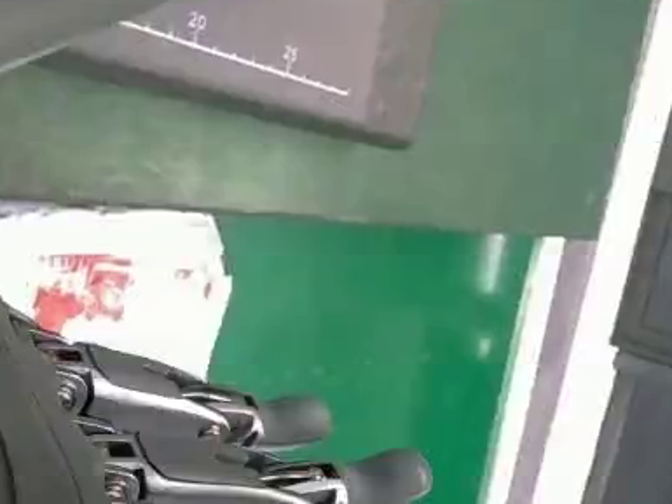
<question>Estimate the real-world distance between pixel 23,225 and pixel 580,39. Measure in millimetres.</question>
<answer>412 millimetres</answer>
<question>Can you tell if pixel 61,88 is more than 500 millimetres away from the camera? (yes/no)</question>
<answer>no</answer>
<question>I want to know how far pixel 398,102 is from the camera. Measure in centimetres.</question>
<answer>37.6 centimetres</answer>
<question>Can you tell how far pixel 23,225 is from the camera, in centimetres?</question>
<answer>31.3 centimetres</answer>
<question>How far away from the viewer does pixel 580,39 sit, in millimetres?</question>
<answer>552 millimetres</answer>
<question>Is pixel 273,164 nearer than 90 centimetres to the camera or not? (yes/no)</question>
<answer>yes</answer>
